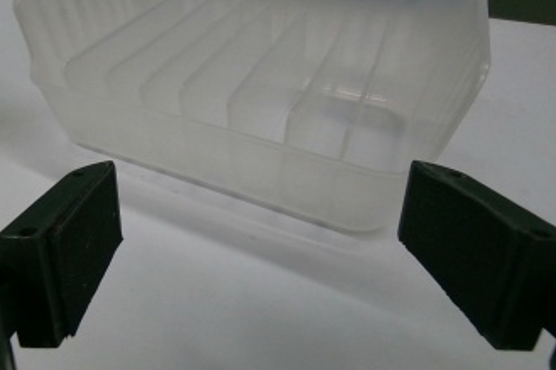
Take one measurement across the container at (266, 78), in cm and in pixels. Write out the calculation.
True size ~ 21.6 cm
Opposite edges: (46, 97), (474, 97)
Apparent size = 474 - 46 = 428 px
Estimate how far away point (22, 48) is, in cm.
35.8
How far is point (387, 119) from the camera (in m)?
0.257
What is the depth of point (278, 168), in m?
0.174
